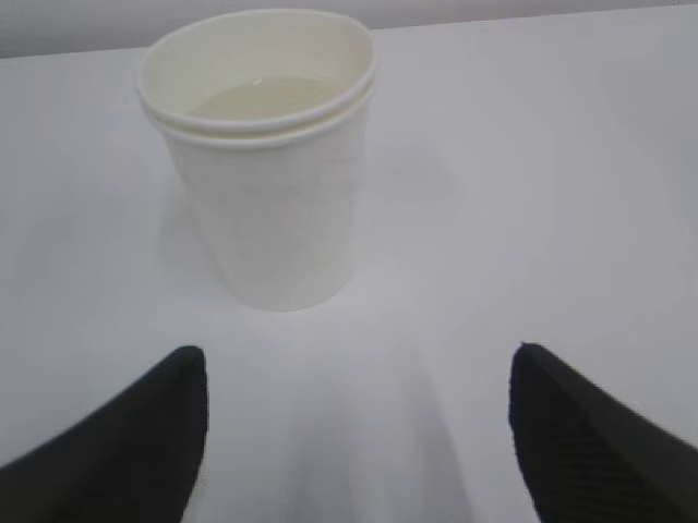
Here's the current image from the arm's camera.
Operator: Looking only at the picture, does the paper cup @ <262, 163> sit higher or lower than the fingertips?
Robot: higher
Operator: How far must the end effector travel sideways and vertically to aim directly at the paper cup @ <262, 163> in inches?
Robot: 1.0 inches to the left, 1.6 inches up
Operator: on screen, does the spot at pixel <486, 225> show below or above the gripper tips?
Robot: above
